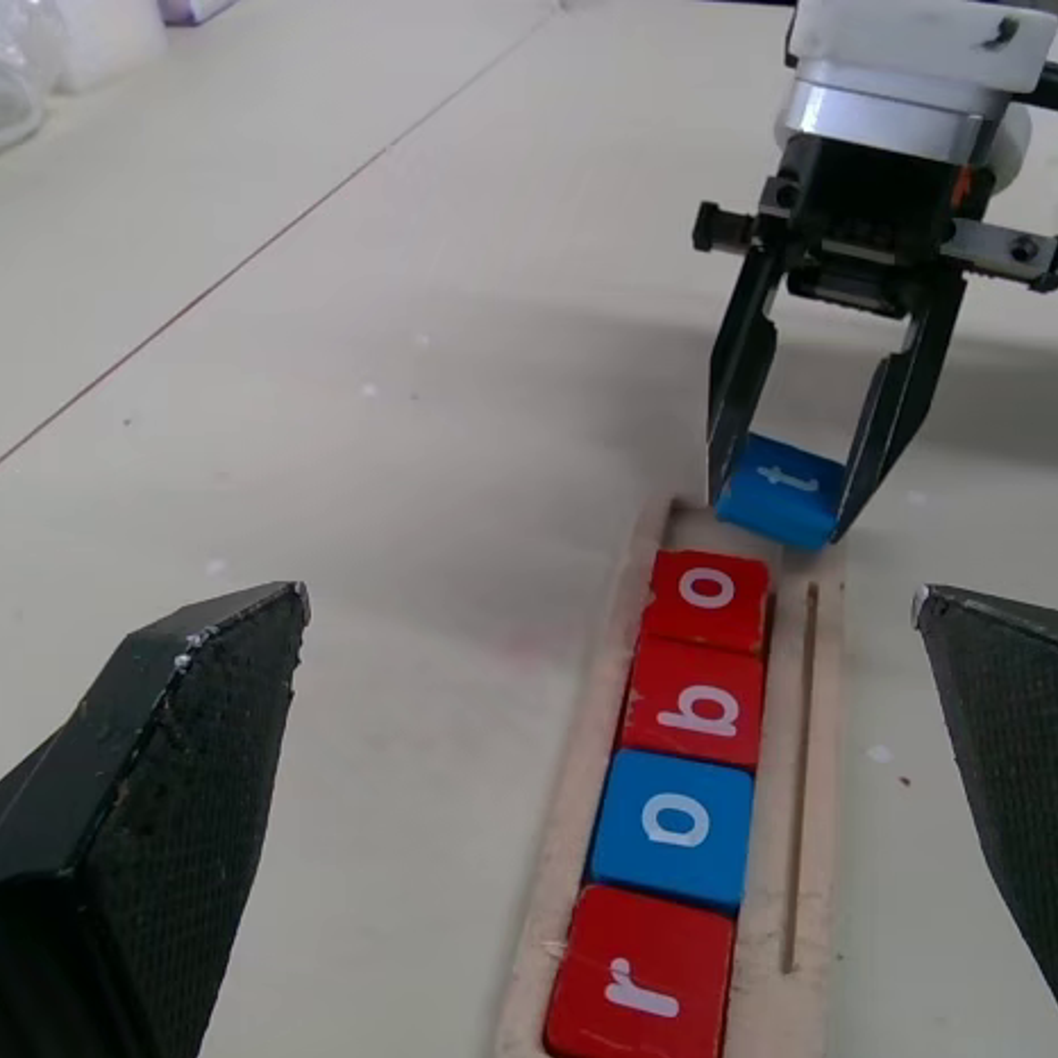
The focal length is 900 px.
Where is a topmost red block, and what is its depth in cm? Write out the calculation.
Pixel: (709, 595)
Edge pixels: (653, 588), (767, 609)
Size in the image = √((767 − 653)² + (609 − 588)²) = 116 px
Real size ≈ 3.0 cm
Distance from the camera = focal length × real size ÷ size in the image = 900 × 3.0 ÷ 116 = 23.3 cm
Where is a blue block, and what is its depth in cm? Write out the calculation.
Pixel: (675, 818)
Edge pixels: (602, 811), (749, 844)
Size in the image = √((749 − 602)² + (844 − 811)²) = 151 px
Real size ≈ 3.2 cm
Distance from the camera = focal length × real size ÷ size in the image = 900 × 3.2 ÷ 151 = 19.1 cm
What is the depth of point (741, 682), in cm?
21.9
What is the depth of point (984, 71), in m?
0.193
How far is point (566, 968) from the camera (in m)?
0.173
